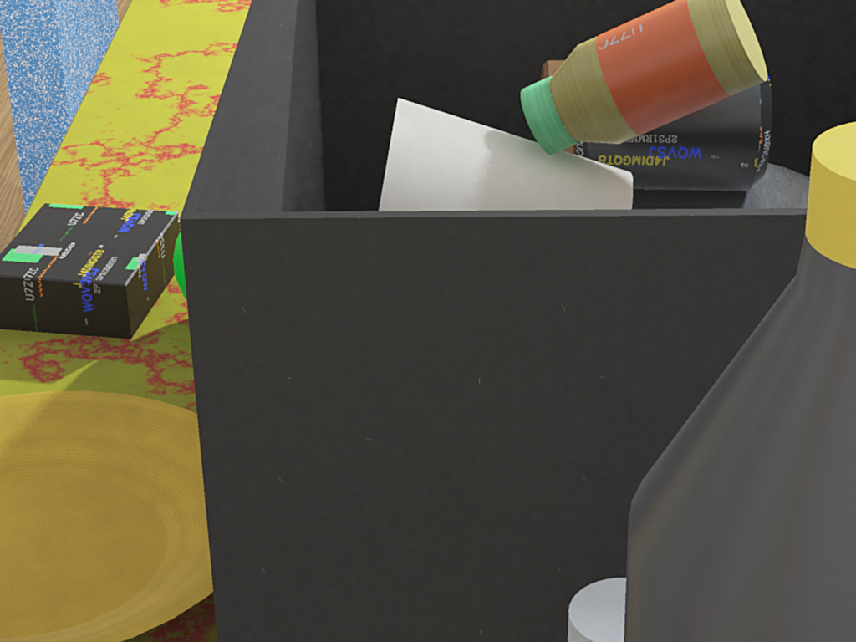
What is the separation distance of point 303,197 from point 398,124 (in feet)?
0.266

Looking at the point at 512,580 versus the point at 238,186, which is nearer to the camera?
the point at 512,580

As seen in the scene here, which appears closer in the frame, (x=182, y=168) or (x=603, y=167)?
(x=603, y=167)

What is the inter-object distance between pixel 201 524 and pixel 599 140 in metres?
0.226

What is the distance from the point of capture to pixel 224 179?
575 mm

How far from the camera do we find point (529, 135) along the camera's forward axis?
92.7 centimetres

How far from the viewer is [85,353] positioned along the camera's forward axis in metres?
0.901

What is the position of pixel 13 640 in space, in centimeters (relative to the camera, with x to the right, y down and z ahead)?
(-15.5, 12.0, 69.6)

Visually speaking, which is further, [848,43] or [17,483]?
[848,43]

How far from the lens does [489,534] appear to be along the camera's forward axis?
1.846 ft

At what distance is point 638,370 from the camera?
0.534m

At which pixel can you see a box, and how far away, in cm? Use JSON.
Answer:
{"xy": [87, 270], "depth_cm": 91.2}

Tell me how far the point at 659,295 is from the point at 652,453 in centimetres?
5.2

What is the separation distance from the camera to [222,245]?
1.701 ft

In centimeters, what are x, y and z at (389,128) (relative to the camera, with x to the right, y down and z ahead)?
(-1.9, -9.6, 92.7)

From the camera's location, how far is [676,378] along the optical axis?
53.5cm

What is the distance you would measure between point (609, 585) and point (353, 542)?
0.347 ft

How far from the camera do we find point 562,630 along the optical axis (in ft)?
1.901
